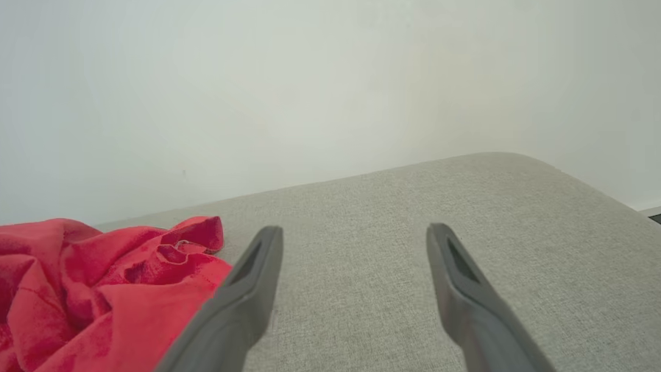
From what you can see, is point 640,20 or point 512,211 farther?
point 640,20

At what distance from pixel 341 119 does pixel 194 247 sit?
364 millimetres

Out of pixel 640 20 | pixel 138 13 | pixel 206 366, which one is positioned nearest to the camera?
pixel 206 366

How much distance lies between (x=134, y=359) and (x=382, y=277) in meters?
0.162

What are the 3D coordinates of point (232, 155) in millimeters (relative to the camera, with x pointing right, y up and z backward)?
(-153, 46, -598)

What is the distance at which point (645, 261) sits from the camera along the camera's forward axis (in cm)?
24.1

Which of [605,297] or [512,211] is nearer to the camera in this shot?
[605,297]

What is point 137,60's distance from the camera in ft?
1.773

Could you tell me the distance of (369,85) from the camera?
1.902ft

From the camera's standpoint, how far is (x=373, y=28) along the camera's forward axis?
1.812 ft

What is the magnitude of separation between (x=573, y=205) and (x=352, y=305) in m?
0.248

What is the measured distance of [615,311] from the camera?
8.07 inches

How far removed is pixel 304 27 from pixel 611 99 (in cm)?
55.4

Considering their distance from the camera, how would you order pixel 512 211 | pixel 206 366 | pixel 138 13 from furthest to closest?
pixel 138 13 > pixel 512 211 > pixel 206 366

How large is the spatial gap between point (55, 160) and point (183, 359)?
0.641 metres

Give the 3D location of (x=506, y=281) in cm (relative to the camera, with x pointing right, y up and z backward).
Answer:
(12.7, -6.8, -24.2)

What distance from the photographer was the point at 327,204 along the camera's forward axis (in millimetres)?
389

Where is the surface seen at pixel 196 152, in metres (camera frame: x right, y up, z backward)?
(-0.205, 0.050, -0.592)

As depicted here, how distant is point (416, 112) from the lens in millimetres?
600

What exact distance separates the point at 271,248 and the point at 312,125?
1.663 ft

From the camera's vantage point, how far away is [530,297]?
0.225 meters

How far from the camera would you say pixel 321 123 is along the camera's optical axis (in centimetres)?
59.2
